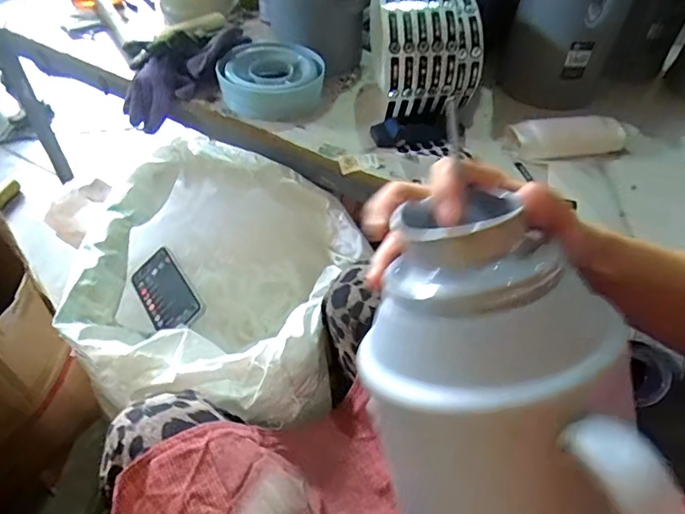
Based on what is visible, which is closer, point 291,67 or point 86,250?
point 86,250

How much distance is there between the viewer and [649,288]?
0.35 metres

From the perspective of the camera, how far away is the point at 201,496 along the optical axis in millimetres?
379

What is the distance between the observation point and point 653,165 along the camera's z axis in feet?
2.20

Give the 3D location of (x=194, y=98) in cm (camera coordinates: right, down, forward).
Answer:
(-22.1, -23.6, 71.9)

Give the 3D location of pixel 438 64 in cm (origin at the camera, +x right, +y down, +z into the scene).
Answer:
(12.7, -25.4, 63.8)

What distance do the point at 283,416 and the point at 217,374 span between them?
0.09m

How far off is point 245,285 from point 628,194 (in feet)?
1.73

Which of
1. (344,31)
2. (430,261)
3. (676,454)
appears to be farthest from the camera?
(676,454)

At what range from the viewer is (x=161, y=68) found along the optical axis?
71.0 centimetres

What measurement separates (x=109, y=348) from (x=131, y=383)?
4.3 cm

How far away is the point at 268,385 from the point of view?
526 mm

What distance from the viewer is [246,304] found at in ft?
2.23

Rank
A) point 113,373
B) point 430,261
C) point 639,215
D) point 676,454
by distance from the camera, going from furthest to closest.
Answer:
point 676,454 > point 639,215 > point 113,373 > point 430,261

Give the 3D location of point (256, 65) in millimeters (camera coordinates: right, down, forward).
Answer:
(-129, -288, 724)

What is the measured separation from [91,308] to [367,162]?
37.5cm

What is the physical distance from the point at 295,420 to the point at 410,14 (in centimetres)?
51.7

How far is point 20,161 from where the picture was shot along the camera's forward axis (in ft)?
5.09

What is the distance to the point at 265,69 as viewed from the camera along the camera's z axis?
0.72 meters

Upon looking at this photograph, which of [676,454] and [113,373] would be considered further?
[676,454]

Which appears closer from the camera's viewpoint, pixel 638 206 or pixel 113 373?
pixel 113 373

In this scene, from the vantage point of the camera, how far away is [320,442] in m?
0.55

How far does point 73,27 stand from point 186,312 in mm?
590
